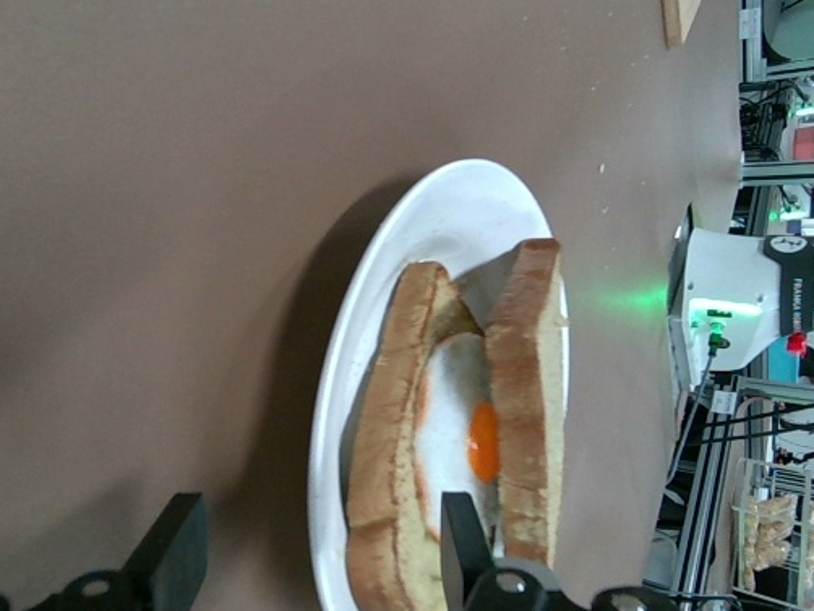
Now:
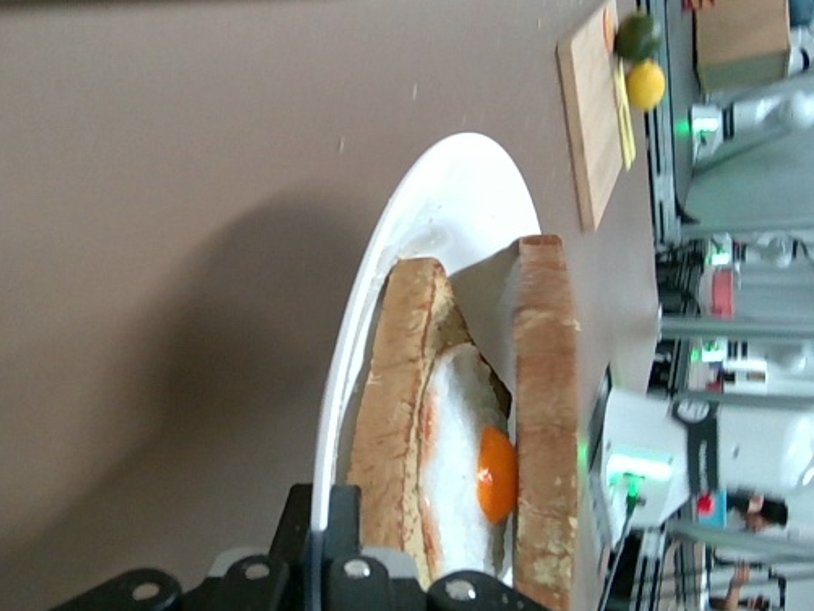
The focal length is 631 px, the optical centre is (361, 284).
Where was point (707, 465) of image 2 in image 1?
[802, 301]
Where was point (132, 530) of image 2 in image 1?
[185, 277]
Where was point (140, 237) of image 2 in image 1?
out of view
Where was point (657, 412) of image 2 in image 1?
[747, 248]
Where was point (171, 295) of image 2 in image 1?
out of view
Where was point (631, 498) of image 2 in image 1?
[714, 339]
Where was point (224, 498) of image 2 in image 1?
[290, 260]
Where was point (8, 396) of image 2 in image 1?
[11, 79]
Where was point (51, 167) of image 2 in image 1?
out of view
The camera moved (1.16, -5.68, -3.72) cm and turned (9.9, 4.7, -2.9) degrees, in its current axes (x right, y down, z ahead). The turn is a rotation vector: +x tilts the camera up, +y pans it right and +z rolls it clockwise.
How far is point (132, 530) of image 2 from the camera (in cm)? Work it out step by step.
Same point in image 1: (185, 277)
Lens distortion: small
With the camera's turn undone = (185, 277) rotated by (-9.9, -4.7, 2.9) degrees = (123, 378)
Disparity in y = 378 − 530 = -152 px
Pixels from centre = 378 − 284 = 94 px
Depth = (focal length × move down − pixels from centre × move ahead) ÷ disparity = (631 × (-5.68) − 94 × (-3.72)) ÷ (-152) = (-3584.08 − (-349.68)) ÷ (-152) = -3234.4 ÷ (-152) = 21.3 cm
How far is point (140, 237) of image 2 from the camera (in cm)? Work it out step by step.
Same point in image 1: out of view, so can't triangulate
Depth ≈ 21.4 cm
